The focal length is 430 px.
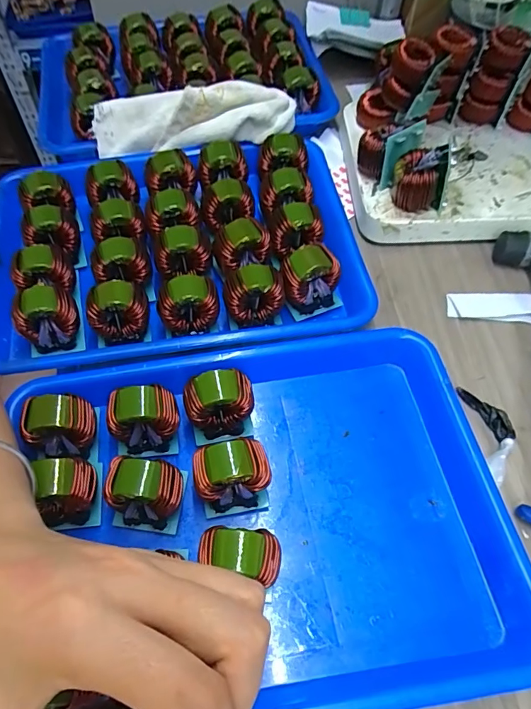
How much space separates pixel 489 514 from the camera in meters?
0.279

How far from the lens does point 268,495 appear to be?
29.8 cm

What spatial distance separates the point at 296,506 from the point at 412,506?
0.268 feet

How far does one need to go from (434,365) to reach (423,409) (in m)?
0.033

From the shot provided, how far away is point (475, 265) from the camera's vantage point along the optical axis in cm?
45.0

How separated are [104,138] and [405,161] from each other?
1.006 ft

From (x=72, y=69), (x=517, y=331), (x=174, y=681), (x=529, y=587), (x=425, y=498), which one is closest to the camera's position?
(x=174, y=681)

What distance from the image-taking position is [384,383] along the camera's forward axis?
1.192 feet

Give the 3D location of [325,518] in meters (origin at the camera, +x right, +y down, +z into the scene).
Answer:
(0.041, 0.121, 0.292)

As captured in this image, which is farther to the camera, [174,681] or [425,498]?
[425,498]

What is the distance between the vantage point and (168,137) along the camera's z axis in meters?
0.491

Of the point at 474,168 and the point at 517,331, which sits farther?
the point at 474,168

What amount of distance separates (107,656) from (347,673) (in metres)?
0.205

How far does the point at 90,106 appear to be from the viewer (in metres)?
0.492

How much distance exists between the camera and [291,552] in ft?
0.907

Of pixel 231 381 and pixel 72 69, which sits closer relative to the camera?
pixel 231 381

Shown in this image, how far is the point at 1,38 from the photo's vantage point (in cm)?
124.2

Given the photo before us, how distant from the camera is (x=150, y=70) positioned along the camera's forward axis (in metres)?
0.550

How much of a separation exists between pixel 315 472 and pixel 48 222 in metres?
0.314

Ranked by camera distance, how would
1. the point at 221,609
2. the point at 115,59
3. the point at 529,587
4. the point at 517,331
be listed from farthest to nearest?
the point at 115,59
the point at 517,331
the point at 529,587
the point at 221,609

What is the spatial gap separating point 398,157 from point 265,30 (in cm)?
28.6

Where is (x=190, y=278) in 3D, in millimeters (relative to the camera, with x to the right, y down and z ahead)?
(-63, -51, 360)

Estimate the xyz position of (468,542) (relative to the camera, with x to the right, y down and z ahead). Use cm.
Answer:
(13.6, 13.4, 28.6)
